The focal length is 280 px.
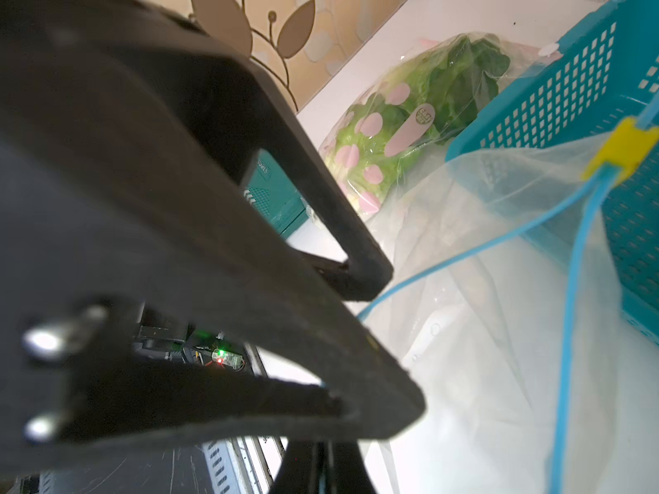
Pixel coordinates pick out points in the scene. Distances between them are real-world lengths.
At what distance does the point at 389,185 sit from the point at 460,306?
158 millimetres

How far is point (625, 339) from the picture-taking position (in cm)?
26.7

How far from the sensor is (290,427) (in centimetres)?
6.3

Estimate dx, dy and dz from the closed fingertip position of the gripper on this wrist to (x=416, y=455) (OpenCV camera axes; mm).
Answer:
(94, 155, 202)

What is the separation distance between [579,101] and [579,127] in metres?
0.029

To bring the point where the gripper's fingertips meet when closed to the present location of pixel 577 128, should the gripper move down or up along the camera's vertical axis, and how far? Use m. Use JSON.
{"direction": "up", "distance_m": 0.180}

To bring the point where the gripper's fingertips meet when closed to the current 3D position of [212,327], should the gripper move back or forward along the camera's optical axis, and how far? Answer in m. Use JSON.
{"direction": "back", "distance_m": 0.051}

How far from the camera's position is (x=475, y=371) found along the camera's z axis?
0.292 metres

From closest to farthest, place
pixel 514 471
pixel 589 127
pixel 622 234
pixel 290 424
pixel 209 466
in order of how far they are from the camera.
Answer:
pixel 290 424, pixel 514 471, pixel 622 234, pixel 589 127, pixel 209 466

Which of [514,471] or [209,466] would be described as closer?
[514,471]

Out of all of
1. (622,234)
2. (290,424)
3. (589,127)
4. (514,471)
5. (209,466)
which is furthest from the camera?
(209,466)

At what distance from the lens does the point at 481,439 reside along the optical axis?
0.907 feet

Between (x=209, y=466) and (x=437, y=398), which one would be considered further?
(x=209, y=466)

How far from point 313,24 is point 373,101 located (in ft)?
1.168

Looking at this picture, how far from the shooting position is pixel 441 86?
1.017 feet

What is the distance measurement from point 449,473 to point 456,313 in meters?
0.146

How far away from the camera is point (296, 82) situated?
0.610m

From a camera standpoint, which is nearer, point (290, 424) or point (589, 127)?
point (290, 424)

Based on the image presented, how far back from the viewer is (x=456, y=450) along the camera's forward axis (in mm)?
285

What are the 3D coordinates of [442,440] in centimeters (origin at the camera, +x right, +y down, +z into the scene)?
(11.4, 18.4, 29.2)

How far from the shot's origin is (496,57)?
0.304 meters

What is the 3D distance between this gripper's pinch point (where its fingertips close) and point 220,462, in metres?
0.393

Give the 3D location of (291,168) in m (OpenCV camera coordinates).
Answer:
(-0.012, -0.023, 0.085)

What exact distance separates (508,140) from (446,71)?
9.8cm

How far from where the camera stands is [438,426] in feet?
0.970

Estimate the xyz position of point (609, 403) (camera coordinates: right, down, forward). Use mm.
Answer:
(242, 127, 255)

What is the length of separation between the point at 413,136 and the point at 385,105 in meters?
0.046
